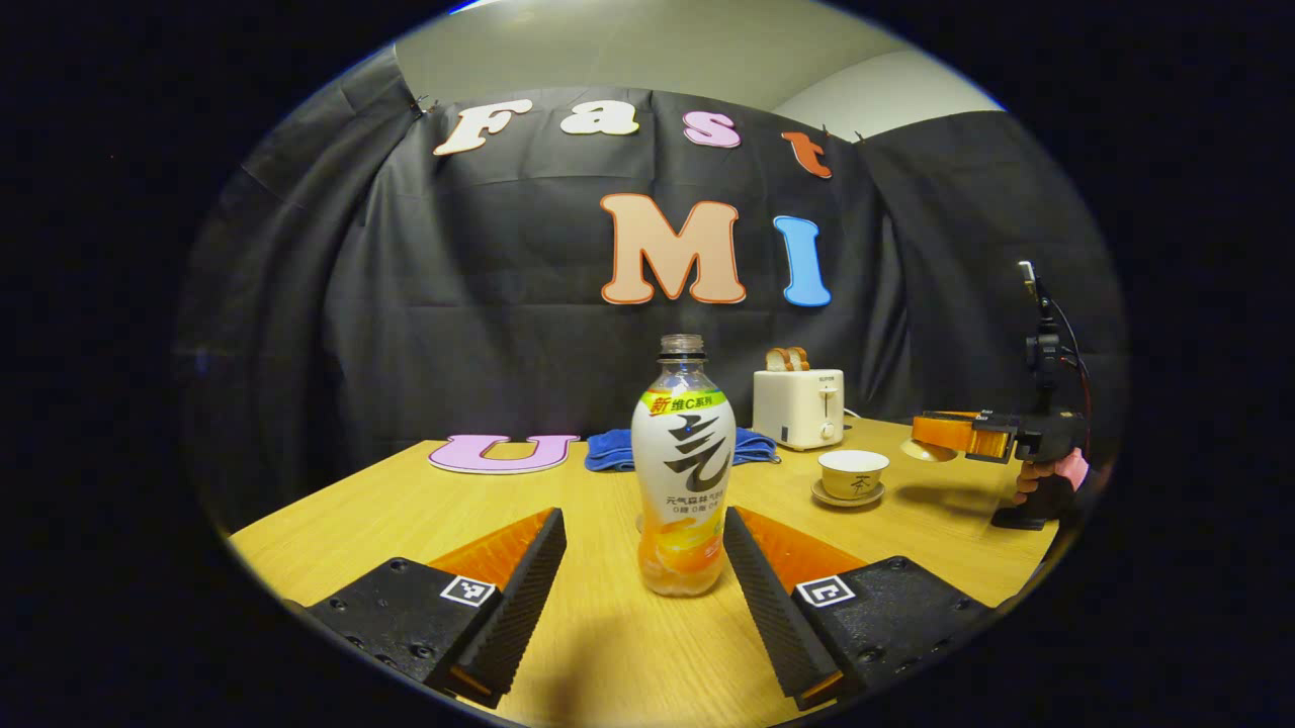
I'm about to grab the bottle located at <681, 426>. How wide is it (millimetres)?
53 mm
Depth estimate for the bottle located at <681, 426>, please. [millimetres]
159 mm
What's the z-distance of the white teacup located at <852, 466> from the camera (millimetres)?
321 mm
